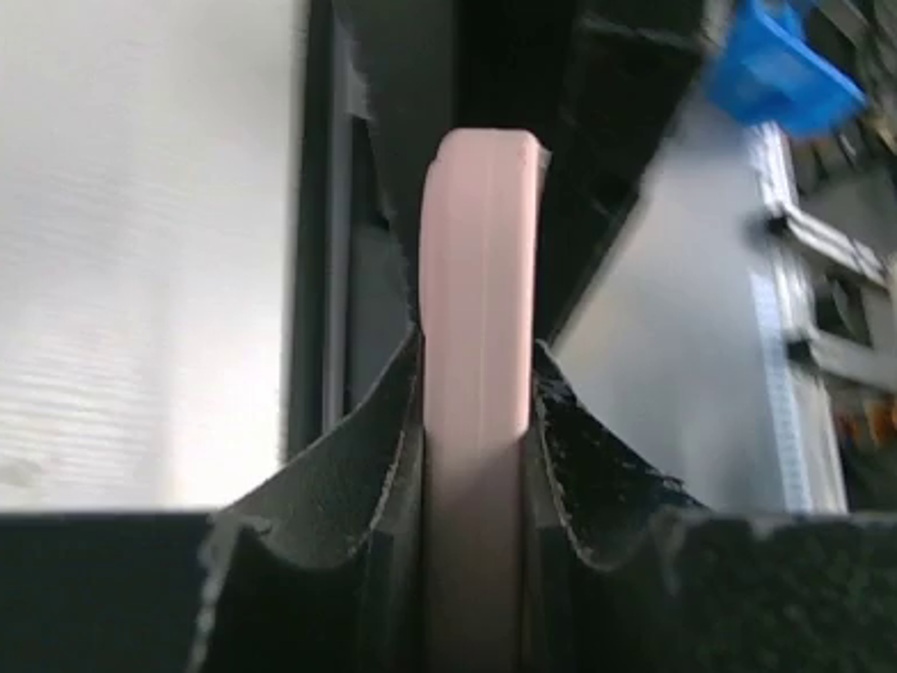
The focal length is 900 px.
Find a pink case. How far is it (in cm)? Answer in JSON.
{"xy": [483, 191], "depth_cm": 10.7}
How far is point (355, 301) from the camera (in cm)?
47.1
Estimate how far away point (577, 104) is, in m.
0.16
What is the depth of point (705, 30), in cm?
14.2
